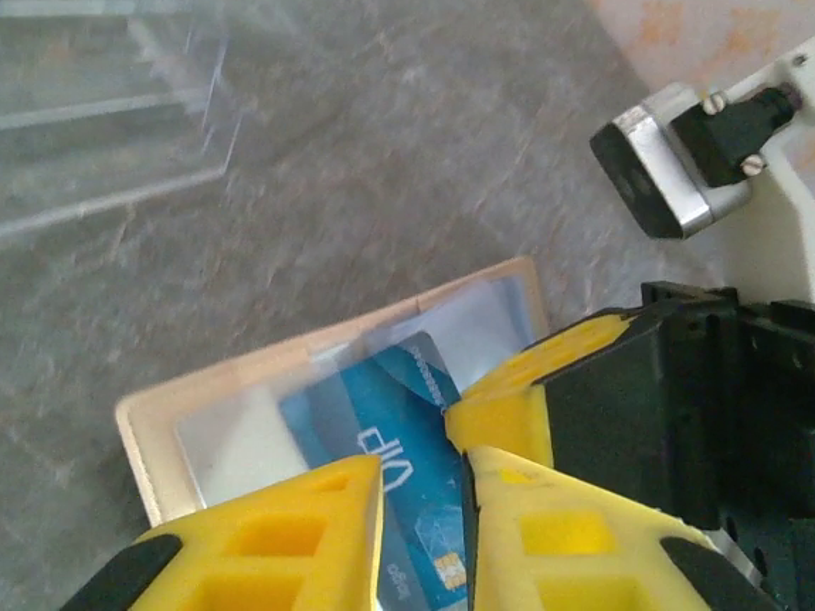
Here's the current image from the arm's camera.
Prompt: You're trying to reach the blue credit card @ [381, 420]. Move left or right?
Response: left

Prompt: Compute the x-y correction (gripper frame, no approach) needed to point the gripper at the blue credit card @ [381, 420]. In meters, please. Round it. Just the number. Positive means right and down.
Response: (-0.01, 0.05)

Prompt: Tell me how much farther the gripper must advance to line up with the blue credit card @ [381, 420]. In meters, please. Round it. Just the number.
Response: 0.07

